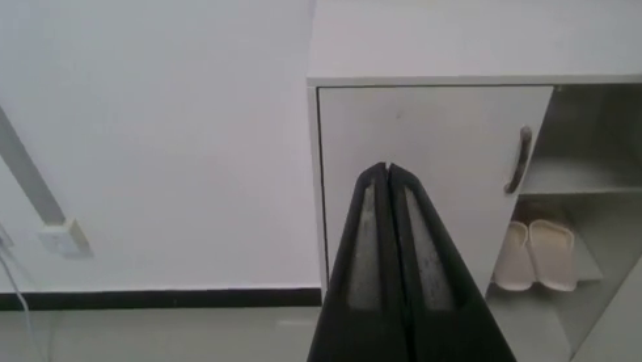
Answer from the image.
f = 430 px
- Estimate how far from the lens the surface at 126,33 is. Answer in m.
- Approx. 0.713 m.
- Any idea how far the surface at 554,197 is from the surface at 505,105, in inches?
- Approx. 21.2 in.
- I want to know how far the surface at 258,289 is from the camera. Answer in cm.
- Approx. 109.9 cm.
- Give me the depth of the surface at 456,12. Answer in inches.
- Approx. 23.0 in.
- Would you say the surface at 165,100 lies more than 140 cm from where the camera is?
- Nope.
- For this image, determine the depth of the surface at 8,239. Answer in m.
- Approx. 1.016 m.
